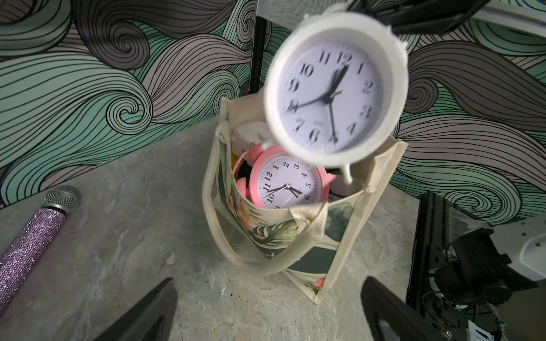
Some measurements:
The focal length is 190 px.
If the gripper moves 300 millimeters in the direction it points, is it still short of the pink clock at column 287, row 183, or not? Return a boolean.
false

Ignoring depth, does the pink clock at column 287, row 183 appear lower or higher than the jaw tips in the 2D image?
higher

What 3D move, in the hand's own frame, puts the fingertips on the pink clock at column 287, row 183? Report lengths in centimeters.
2.4 centimeters right; 3.9 centimeters down; 16.4 centimeters forward

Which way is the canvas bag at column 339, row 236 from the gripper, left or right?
right

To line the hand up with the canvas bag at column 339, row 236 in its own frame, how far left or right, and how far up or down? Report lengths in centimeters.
8.7 centimeters right; 8.4 centimeters down

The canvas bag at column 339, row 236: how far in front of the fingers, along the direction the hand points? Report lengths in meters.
0.117 meters

